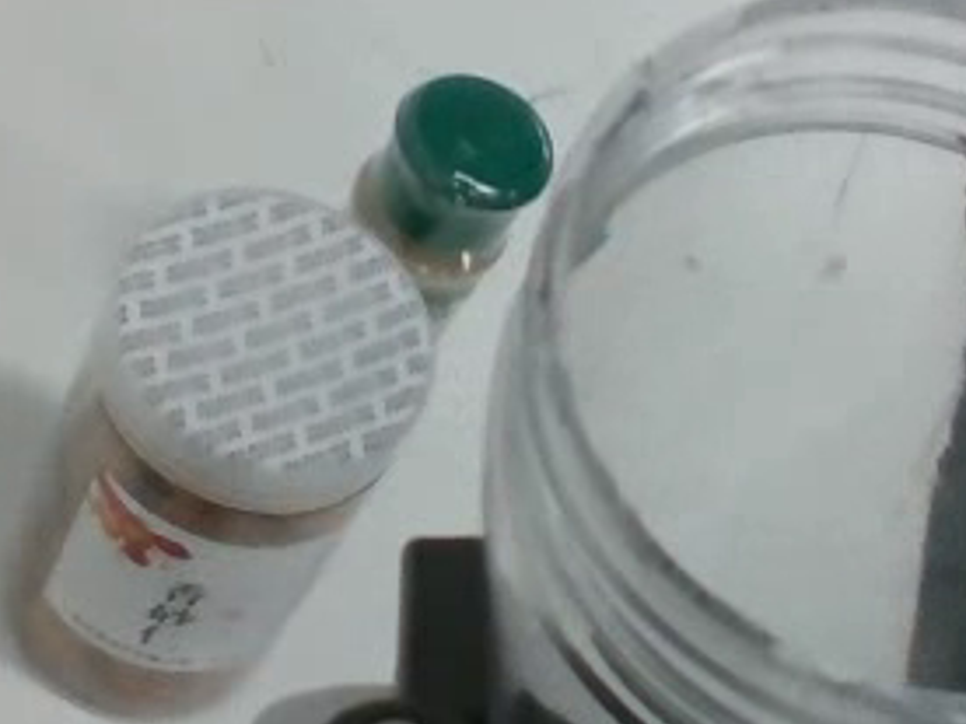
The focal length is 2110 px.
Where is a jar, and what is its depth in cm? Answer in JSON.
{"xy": [257, 375], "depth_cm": 39.2}
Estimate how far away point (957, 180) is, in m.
0.186
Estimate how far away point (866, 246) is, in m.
0.189
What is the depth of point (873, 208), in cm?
18.7
